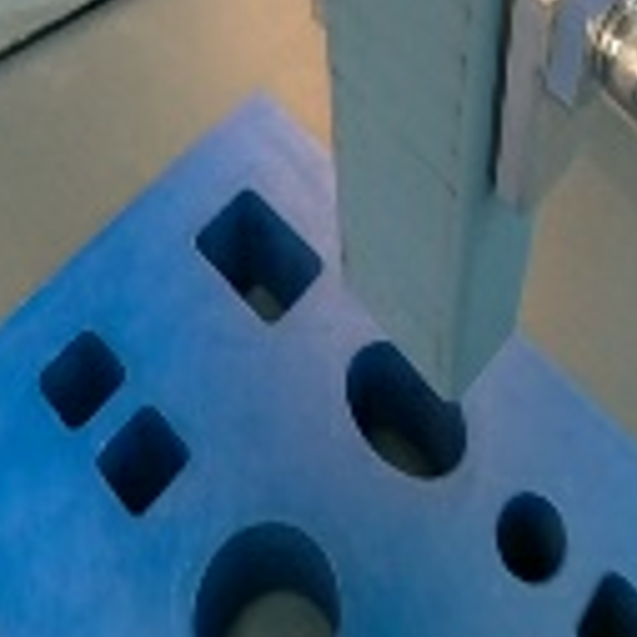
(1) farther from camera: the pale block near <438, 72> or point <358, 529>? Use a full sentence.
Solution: Of the two, the pale block near <438, 72> and point <358, 529>, the farther is point <358, 529>.
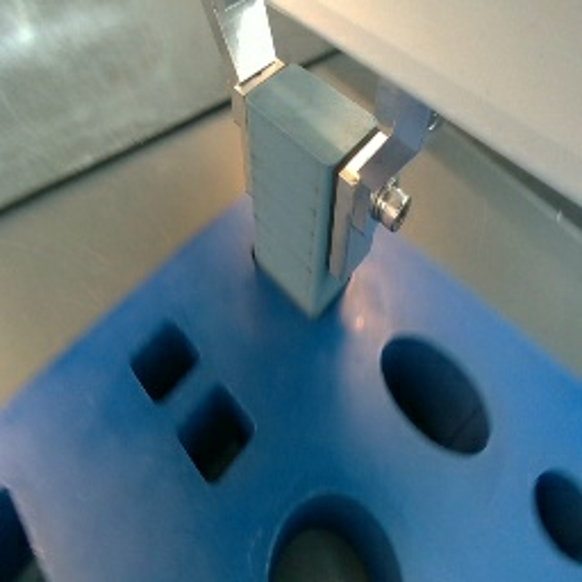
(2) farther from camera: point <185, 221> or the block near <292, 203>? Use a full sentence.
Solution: Of the two, point <185, 221> and the block near <292, 203>, the farther is point <185, 221>.
